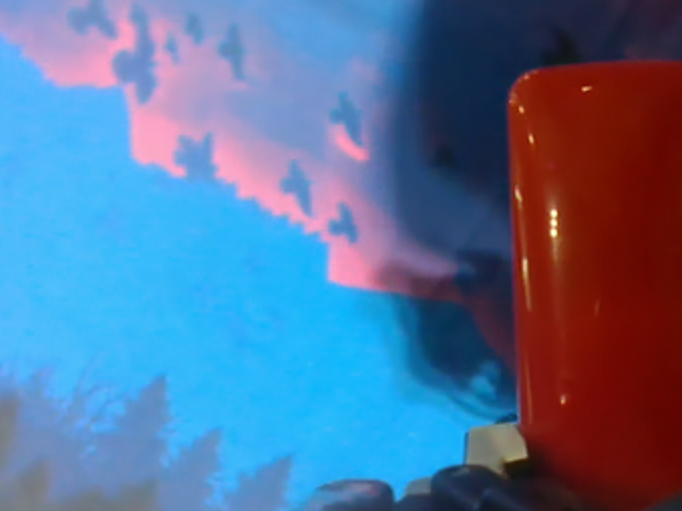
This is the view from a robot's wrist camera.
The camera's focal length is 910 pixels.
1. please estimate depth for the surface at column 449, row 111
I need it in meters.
I'd say 0.297 meters.
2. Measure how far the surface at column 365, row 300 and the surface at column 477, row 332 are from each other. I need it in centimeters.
About 3.9 centimeters.
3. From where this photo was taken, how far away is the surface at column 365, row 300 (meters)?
0.302 meters or so.
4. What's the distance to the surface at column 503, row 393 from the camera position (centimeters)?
The camera is 29.6 centimeters from the surface at column 503, row 393.
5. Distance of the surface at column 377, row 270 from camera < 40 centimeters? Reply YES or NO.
YES
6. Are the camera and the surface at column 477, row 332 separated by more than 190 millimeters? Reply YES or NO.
YES
